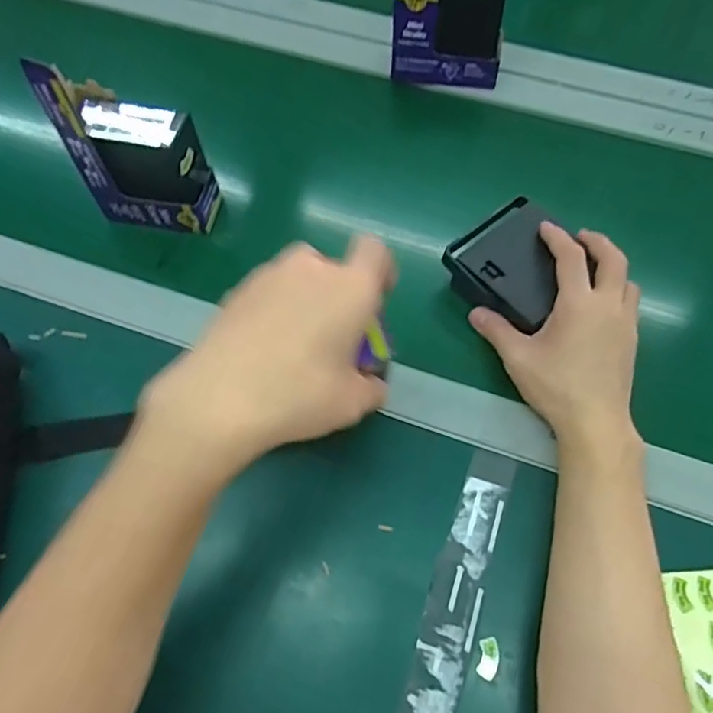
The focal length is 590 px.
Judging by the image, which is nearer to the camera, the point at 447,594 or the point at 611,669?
the point at 611,669

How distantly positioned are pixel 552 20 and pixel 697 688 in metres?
0.90

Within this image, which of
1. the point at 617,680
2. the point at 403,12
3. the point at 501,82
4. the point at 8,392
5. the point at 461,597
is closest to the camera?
the point at 617,680

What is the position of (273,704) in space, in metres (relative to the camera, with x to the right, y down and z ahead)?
(-0.058, 0.244, 0.412)

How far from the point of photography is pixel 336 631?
1.425 ft

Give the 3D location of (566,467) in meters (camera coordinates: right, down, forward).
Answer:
(0.136, 0.072, 0.376)

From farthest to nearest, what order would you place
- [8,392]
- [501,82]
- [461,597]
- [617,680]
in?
[501,82], [8,392], [461,597], [617,680]

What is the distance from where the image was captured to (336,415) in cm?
27.8

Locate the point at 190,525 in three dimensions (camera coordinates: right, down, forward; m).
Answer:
(-0.071, 0.073, 0.253)

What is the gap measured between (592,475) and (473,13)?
0.42 m

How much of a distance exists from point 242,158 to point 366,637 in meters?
1.04

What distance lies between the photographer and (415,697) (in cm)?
35.5

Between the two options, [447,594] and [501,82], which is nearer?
[447,594]

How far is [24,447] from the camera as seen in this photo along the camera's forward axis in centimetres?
41.5

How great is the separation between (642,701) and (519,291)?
0.872 feet

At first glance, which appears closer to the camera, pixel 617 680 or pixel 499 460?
pixel 617 680

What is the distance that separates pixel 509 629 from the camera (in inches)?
14.46

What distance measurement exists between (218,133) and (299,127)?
0.17 meters

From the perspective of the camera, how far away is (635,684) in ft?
0.98

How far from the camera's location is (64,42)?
121.5cm

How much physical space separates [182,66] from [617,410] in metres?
1.07

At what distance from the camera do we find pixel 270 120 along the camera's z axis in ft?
3.90

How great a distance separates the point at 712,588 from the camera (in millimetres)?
361
